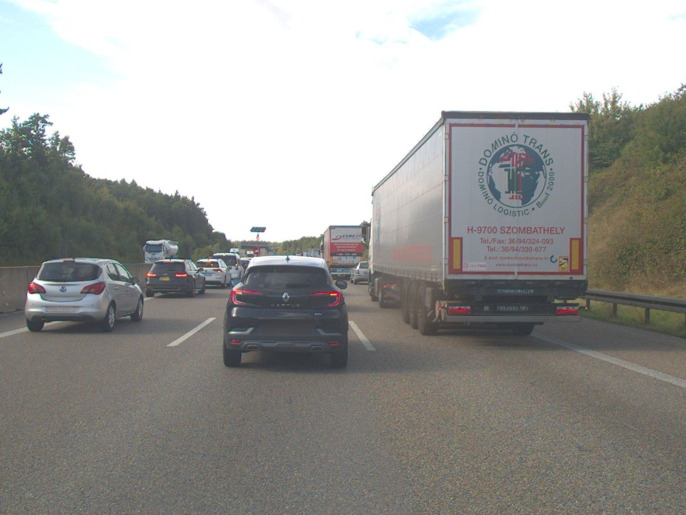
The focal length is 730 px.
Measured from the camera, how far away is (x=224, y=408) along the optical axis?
24.9ft

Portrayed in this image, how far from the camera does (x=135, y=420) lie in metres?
6.95

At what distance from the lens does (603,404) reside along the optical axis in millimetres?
7977

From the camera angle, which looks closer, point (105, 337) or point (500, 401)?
point (500, 401)

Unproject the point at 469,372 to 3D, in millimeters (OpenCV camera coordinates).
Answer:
(1742, 1508, 10064)

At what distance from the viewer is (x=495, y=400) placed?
8.13 meters

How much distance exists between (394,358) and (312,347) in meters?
2.22

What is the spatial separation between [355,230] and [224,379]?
45.8 metres

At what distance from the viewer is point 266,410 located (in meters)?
7.49

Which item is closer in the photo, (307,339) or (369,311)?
(307,339)

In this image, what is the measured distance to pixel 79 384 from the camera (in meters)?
8.81

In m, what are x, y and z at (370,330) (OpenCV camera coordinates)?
(0.59, 1.52, 15.88)

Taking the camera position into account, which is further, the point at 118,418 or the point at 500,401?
the point at 500,401

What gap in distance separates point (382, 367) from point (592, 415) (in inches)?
145

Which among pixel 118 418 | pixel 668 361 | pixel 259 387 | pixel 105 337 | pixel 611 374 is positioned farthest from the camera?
pixel 105 337

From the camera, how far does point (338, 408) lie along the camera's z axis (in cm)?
758

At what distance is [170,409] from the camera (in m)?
7.49

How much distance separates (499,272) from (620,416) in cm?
533

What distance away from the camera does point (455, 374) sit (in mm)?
10087

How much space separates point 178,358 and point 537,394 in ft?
18.2

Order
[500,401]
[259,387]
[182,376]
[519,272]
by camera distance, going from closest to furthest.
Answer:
[500,401] < [259,387] < [182,376] < [519,272]

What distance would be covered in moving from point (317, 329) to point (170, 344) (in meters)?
4.23

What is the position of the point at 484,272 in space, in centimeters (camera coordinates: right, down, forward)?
(244, 24, 1259)
